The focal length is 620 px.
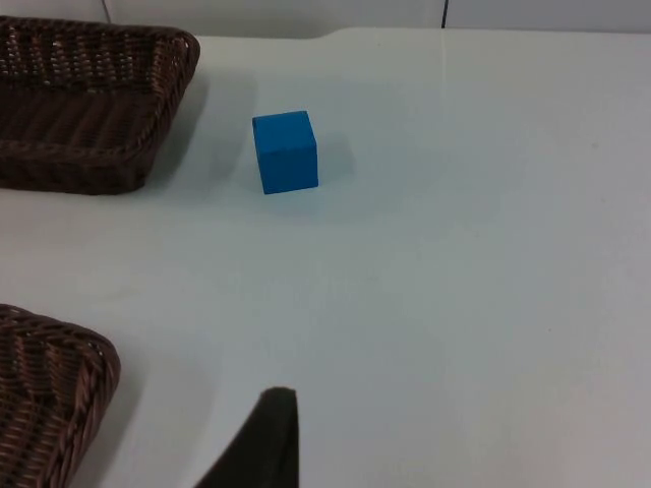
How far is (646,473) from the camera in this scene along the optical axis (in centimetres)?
38.4

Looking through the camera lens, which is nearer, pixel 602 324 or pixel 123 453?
pixel 123 453

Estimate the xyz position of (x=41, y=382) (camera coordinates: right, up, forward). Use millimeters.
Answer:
(-183, -79, 405)

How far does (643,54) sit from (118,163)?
0.563m

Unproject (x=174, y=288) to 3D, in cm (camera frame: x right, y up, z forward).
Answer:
(-11.7, -2.1, 48.2)

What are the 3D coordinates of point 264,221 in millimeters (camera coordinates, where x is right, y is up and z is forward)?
(-51, 34, 528)

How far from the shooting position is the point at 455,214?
53.0cm

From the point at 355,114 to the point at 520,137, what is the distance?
160mm

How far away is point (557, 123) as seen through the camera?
23.82 inches

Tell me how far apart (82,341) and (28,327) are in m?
0.040

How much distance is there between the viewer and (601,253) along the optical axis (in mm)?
498

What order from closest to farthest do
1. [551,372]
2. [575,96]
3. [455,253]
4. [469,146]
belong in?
1. [551,372]
2. [455,253]
3. [469,146]
4. [575,96]

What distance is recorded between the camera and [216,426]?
40.8cm

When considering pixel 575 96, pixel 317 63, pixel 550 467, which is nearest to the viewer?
pixel 550 467

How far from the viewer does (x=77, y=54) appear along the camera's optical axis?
61.3cm

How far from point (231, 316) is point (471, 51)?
1.391 feet

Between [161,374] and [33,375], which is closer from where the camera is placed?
[33,375]

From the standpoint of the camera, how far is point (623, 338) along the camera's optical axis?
17.62 inches

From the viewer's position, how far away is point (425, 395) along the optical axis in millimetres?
420

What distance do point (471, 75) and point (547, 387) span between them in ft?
1.211

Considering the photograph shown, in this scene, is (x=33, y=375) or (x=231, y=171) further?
(x=231, y=171)

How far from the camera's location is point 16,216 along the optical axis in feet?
1.760

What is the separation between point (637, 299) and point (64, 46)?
0.561 metres
